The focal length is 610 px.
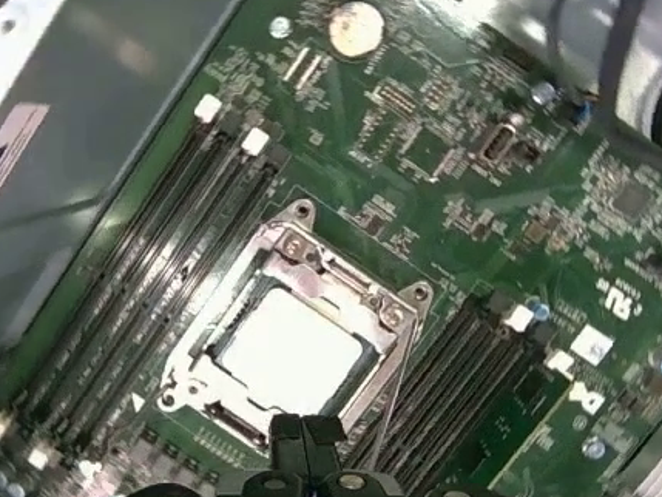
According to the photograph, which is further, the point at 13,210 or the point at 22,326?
the point at 22,326

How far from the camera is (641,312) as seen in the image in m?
0.254

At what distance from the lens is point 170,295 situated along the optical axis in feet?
0.793

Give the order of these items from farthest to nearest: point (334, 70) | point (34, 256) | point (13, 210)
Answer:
point (334, 70)
point (34, 256)
point (13, 210)

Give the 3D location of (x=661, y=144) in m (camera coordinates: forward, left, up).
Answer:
(0.246, -0.126, 0.041)

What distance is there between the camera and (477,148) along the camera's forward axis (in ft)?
0.787

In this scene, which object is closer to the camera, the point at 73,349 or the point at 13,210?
the point at 13,210

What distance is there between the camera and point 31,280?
0.708 ft

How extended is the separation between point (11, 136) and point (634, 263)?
0.746 ft

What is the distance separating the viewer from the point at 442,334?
0.818 ft

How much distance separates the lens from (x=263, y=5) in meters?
0.226

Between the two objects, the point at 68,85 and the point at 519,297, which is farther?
the point at 519,297

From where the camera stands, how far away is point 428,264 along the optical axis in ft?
0.810

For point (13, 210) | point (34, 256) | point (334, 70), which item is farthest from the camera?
point (334, 70)

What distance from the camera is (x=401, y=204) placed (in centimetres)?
24.2

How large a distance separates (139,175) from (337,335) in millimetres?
99

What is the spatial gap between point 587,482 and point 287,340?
0.136 m

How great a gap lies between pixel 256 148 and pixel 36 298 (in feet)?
0.356

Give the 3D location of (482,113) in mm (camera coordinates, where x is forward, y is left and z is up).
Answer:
(238, -57, 52)

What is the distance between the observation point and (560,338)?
0.835 feet

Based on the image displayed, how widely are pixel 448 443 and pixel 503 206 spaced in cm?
9.8

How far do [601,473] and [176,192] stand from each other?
0.205m

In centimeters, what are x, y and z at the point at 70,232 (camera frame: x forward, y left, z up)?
(21.1, 9.3, 0.6)
